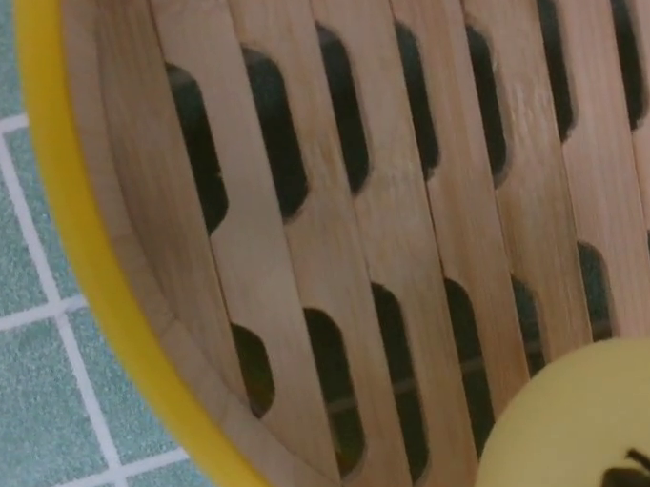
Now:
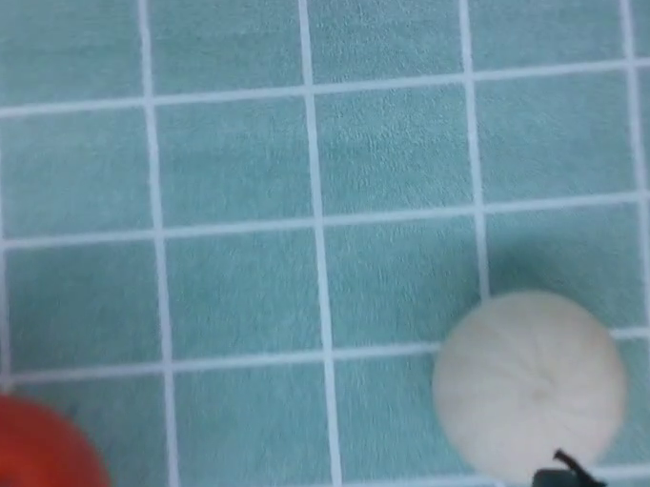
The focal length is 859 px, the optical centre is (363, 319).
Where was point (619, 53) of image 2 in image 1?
out of view
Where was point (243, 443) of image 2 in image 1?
out of view
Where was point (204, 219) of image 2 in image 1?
out of view
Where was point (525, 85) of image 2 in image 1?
out of view
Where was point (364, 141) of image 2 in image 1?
out of view
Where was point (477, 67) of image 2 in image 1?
out of view
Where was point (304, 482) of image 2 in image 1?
out of view
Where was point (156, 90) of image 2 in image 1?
out of view
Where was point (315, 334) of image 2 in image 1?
out of view
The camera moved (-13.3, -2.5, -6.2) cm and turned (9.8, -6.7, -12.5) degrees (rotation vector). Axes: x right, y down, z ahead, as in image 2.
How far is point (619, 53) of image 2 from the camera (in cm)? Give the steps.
In image 1: out of view, so can't triangulate
Estimated depth: about 26.3 cm
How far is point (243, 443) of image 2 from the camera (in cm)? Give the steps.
In image 1: out of view, so can't triangulate
Estimated depth: about 26.0 cm
